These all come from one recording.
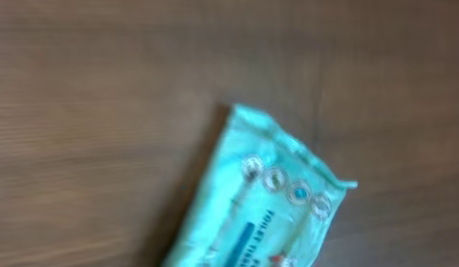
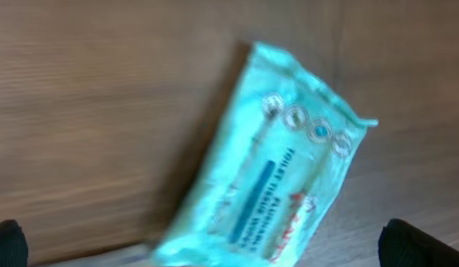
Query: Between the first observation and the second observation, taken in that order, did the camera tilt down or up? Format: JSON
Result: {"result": "down"}
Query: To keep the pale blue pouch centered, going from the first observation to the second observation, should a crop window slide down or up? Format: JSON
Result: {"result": "up"}
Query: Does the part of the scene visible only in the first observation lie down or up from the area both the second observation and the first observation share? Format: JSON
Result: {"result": "up"}
